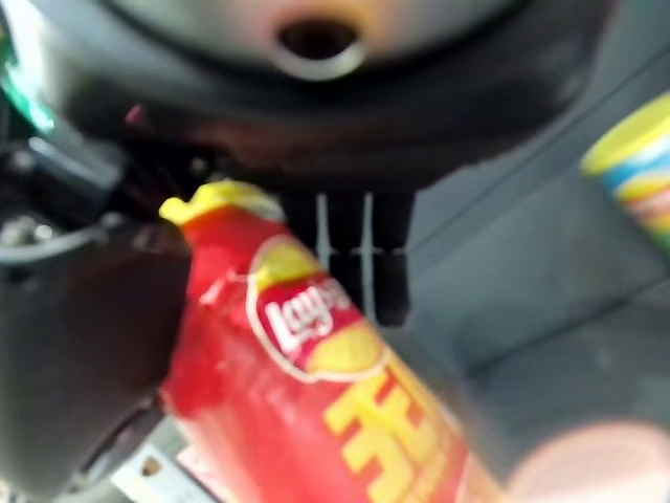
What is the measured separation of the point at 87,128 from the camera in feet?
0.22

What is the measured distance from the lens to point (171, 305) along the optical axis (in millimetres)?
82

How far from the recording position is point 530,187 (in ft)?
1.31

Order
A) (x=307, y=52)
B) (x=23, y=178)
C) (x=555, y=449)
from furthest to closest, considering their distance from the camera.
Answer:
1. (x=555, y=449)
2. (x=23, y=178)
3. (x=307, y=52)

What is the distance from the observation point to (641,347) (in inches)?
12.73

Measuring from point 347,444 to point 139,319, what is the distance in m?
0.06

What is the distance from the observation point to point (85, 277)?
69mm

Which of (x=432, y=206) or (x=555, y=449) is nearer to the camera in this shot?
(x=555, y=449)

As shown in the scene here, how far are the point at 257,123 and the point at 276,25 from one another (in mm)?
20

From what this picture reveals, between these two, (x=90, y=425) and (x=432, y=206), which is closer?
(x=90, y=425)

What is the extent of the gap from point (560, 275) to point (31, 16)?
51.3 centimetres

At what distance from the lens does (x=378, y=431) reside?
82mm

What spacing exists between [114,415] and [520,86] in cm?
11.9

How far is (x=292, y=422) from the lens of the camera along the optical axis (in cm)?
7.6

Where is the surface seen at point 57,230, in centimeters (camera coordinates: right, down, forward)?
(-6.2, -0.8, 7.1)

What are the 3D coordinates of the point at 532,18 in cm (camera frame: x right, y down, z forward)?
(2.8, -3.4, 4.4)

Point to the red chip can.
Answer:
[315, 410]

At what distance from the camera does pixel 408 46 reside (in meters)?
0.05
